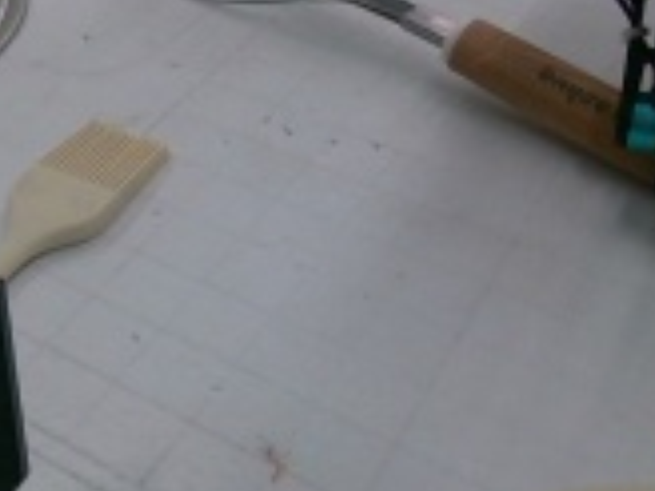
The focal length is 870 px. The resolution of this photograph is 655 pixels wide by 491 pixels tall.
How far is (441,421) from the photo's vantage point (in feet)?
0.708

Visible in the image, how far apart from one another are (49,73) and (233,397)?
157 millimetres

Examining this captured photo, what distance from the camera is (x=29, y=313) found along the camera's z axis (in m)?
0.238

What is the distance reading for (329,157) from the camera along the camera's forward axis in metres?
0.284

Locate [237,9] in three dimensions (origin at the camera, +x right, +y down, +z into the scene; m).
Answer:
(-0.035, -0.093, 0.345)

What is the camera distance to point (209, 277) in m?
0.248

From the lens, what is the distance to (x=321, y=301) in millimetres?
242

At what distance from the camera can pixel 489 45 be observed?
0.950 feet

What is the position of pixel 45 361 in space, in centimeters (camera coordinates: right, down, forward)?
(-7.3, 3.0, 22.7)

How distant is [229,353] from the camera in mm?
230

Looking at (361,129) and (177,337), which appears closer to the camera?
(177,337)

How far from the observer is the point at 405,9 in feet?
1.052

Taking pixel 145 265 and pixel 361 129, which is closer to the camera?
pixel 145 265

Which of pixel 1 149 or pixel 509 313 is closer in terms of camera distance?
pixel 509 313

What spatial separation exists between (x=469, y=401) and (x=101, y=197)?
0.125 m

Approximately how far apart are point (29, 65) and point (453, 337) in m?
0.188

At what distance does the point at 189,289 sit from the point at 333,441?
0.063 metres
